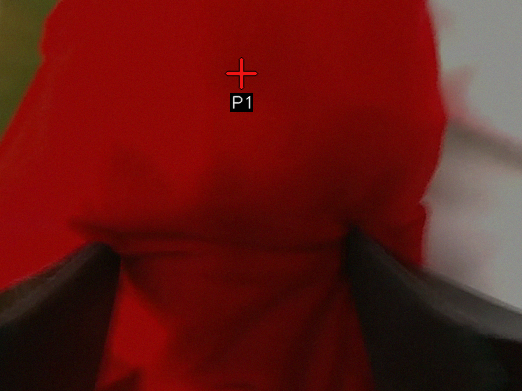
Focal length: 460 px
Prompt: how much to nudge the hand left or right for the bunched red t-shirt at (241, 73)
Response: 0.3 centimetres right

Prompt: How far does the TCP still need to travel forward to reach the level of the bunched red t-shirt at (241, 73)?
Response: 1.9 centimetres

